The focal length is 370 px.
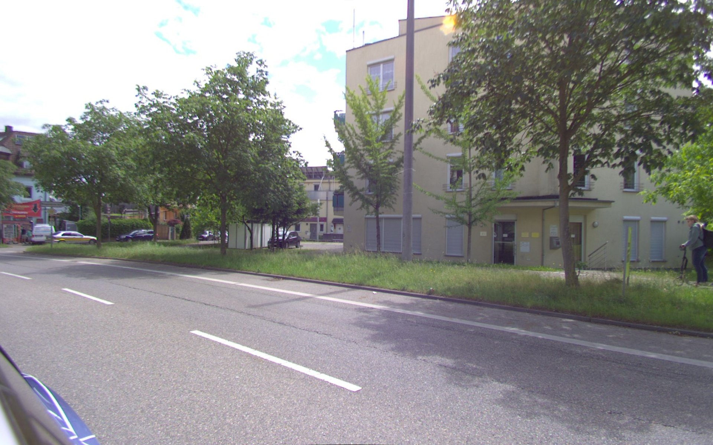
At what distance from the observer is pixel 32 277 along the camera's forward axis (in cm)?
1113

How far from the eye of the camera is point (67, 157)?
21101mm

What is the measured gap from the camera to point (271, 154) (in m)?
16.1

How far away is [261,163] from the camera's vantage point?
14.8 meters

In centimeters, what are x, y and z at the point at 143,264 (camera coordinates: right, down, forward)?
(-910, 185, 1625)

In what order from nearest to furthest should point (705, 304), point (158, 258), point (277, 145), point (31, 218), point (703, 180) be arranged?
point (705, 304) → point (703, 180) → point (277, 145) → point (158, 258) → point (31, 218)

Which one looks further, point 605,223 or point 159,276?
point 605,223

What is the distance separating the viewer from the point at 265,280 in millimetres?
11381

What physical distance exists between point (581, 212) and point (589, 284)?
11189 millimetres

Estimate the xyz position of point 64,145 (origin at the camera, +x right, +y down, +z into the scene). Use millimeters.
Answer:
(-16059, -4120, 20732)

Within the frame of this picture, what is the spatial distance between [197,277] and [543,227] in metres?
14.5

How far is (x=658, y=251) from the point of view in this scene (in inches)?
706

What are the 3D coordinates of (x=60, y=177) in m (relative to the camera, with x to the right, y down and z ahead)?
(-15.70, -2.29, 20.05)

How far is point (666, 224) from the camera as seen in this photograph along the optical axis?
17973 mm

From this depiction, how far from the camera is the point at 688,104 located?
23.8 feet

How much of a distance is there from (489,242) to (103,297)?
1571 centimetres

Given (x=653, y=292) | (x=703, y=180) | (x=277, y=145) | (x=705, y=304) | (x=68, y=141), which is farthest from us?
(x=68, y=141)

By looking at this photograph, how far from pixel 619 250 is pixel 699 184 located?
322 inches

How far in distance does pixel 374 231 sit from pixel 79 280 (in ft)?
47.0

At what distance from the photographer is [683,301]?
21.5ft

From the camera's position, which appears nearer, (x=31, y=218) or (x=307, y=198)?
(x=307, y=198)

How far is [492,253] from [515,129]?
10338mm

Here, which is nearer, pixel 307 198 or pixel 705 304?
pixel 705 304
